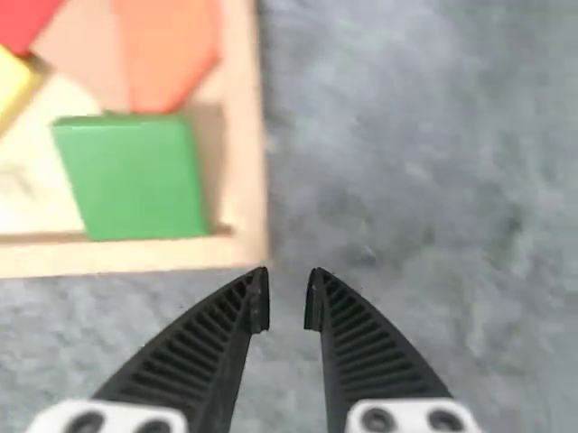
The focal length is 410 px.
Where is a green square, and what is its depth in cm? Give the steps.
Location: (131, 176)
Opposite edges: (70, 183), (202, 169)
Size in pixels = √((202 - 70)² + (183 - 169)²) = 133 px
Physical size ≈ 3.8 cm
Distance from the camera = focal length · physical size / size in pixels = 410 · 3.8 / 133 = 11.7 cm
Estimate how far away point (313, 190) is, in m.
0.139
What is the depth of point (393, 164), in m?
0.139
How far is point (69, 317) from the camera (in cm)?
14.0
